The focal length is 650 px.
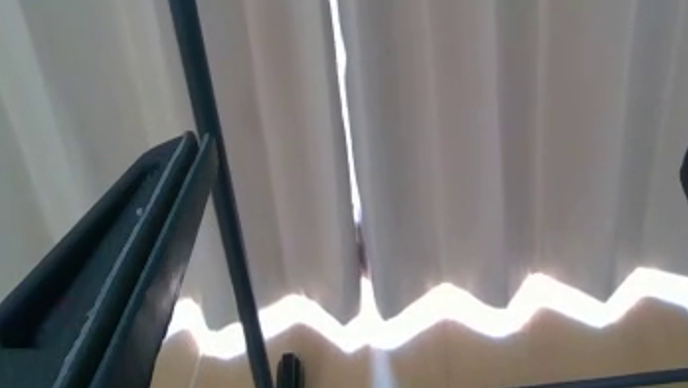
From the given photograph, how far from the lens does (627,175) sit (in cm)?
95.0

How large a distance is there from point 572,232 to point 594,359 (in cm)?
20.3

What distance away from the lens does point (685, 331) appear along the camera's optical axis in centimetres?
101.5

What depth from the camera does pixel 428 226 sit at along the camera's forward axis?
1.05 m

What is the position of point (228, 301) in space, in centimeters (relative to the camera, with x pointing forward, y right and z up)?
(111.4, -19.2, -18.1)

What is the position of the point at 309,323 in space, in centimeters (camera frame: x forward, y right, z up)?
(113.6, -5.8, -22.3)

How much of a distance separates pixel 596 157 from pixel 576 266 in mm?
214

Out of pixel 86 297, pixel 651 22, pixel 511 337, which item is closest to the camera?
pixel 86 297

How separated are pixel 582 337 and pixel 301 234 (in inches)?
19.34

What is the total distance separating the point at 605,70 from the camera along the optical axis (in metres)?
0.87

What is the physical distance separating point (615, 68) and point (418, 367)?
1.790ft

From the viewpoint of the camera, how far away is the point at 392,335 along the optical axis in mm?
1096

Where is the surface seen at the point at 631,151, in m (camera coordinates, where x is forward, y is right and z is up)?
(0.930, 0.429, 0.064)

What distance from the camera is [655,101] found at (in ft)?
2.93

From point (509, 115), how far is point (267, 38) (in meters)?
0.36

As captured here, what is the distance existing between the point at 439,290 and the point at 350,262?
0.17m

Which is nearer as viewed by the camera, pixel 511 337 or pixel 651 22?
pixel 651 22

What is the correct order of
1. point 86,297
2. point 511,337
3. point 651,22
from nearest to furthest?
1. point 86,297
2. point 651,22
3. point 511,337

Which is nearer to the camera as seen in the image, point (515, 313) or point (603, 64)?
point (603, 64)

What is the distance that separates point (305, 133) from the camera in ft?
3.18

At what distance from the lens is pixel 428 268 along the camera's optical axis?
1097mm

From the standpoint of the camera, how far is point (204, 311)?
1131 millimetres

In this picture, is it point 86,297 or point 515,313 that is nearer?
point 86,297
